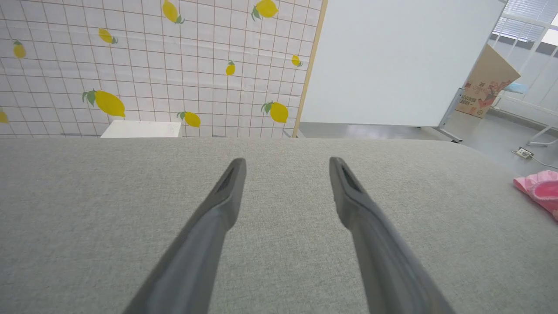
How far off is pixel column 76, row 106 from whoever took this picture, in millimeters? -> 671mm
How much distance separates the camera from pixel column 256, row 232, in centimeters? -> 19.6cm
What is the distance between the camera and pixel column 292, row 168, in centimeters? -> 29.2cm
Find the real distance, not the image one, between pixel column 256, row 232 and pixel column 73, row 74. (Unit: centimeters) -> 79.3cm
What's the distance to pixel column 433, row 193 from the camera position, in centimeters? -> 29.2cm
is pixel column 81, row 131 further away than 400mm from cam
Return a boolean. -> True
